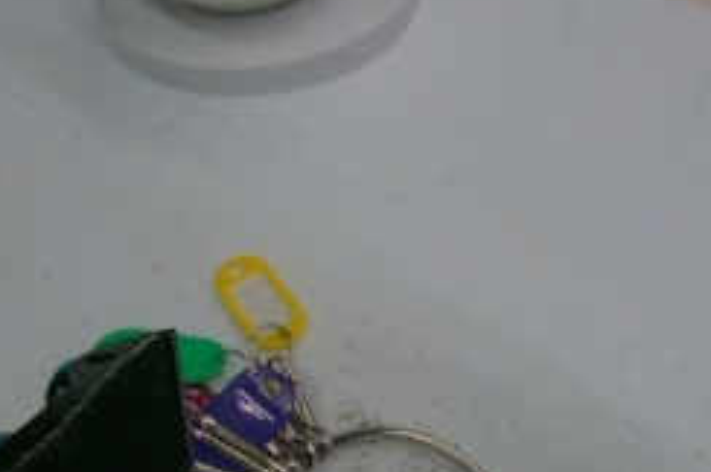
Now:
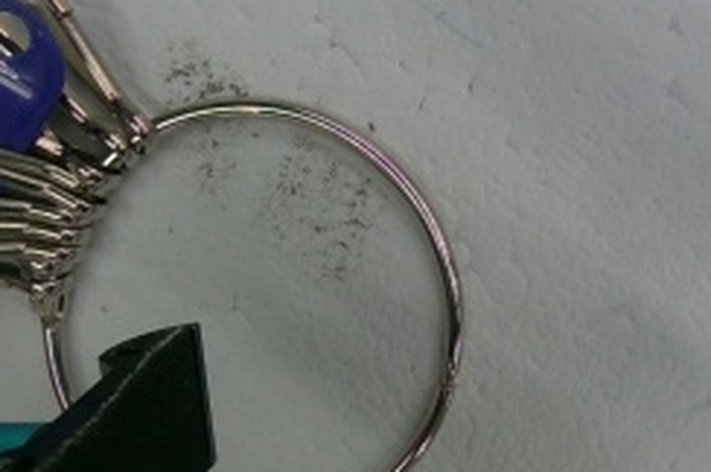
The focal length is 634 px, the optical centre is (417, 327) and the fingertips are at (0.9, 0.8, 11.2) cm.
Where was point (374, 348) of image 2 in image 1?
out of view
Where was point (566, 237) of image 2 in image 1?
out of view
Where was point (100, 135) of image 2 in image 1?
[301, 444]
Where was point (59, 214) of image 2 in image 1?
out of view
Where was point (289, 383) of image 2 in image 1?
out of view
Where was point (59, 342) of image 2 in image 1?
out of view
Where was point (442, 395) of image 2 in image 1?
out of view
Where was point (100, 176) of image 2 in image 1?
[297, 467]
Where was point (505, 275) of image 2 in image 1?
out of view
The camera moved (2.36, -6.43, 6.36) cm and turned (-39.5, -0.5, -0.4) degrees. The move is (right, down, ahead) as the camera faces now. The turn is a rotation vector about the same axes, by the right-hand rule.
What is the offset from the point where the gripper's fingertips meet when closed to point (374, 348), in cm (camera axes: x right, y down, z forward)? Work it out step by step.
Same point in image 1: out of view, so can't triangulate
Depth ≈ 13.0 cm
Right of the camera = (x − centre x) × depth ÷ focal length = (374 − 417) × 13.0 ÷ 634 = -0.9 cm
Down from the camera = (y − centre y) × depth ÷ focal length = (348 − 327) × 13.0 ÷ 634 = 0.4 cm
Offset = (right, down, depth) − fingertips = (-0.9, 0.4, 13.0) − (0.9, 0.8, 11.2) = (-1.8, -0.4, 1.8) cm
Would the fingertips close on that exact spot? no
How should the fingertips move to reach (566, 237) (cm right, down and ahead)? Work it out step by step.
Same point in image 1: out of view, so can't triangulate
Depth ≈ 12.5 cm
Right of the camera = (x − centre x) × depth ÷ focal length = (566 − 417) × 12.5 ÷ 634 = 2.9 cm
Down from the camera = (y − centre y) × depth ÷ focal length = (237 − 327) × 12.5 ÷ 634 = -1.8 cm
Offset = (right, down, depth) − fingertips = (2.9, -1.8, 12.5) − (0.9, 0.8, 11.2) = (2.0, -2.6, 1.3) cm
Would the fingertips close on that exact spot? no
